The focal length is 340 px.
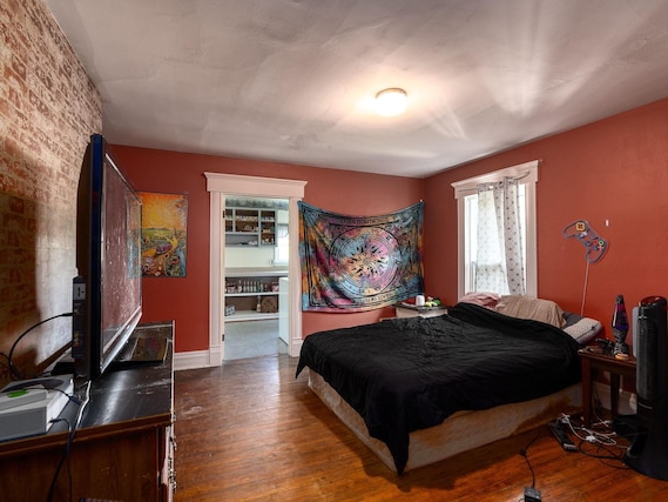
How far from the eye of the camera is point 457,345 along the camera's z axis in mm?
2764

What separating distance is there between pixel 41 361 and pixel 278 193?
119 inches

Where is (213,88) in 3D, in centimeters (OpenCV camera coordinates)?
(-84, -114, 241)

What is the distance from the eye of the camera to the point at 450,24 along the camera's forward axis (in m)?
1.69

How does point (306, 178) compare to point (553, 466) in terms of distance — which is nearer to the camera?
point (553, 466)

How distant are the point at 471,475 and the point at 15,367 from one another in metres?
2.26

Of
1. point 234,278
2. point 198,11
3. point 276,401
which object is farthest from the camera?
point 234,278

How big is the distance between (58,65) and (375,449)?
9.17ft

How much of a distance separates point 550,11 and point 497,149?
7.52ft

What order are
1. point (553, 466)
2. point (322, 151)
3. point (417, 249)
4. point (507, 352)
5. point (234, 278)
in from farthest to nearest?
point (234, 278) → point (417, 249) → point (322, 151) → point (507, 352) → point (553, 466)

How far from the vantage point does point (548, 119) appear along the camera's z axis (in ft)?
9.36

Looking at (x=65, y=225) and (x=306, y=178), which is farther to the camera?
(x=306, y=178)

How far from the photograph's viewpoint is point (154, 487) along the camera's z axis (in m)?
1.07

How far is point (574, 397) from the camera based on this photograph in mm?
2672

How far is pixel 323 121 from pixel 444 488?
2777 millimetres

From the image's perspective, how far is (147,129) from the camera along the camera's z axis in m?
3.20

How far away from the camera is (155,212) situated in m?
3.75

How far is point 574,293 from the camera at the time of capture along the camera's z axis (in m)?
3.08

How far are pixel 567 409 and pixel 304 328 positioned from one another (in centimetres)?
285

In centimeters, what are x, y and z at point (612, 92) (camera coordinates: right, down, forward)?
(199, -113, 236)

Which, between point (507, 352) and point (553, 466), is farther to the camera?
point (507, 352)

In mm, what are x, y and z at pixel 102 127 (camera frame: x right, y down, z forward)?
(-2039, -1092, 3060)

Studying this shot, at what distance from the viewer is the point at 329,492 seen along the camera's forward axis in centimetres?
184
